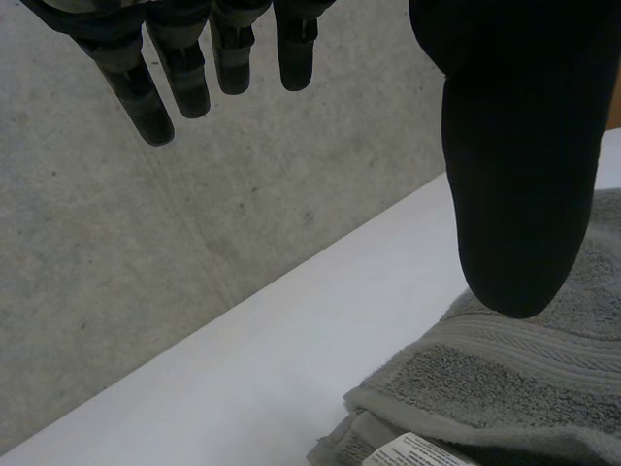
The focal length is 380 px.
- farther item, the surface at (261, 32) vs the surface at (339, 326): The surface at (261, 32)
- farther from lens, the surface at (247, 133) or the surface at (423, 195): The surface at (423, 195)
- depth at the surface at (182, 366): 55 cm
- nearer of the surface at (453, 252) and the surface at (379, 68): The surface at (453, 252)
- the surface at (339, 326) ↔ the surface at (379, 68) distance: 63 cm
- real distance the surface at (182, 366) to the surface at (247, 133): 41 cm
